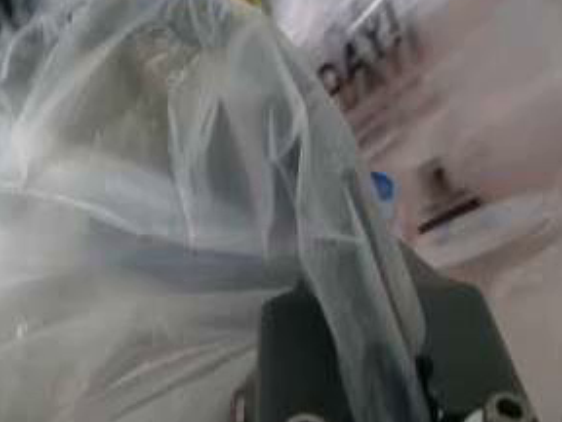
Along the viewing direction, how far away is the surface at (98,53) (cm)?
14.7 cm
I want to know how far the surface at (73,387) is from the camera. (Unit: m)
0.153 m
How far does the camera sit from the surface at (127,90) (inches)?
5.8 in
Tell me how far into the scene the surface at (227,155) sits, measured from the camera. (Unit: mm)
137 mm
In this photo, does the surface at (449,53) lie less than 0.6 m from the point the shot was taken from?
yep
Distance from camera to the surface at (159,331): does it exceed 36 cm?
nope
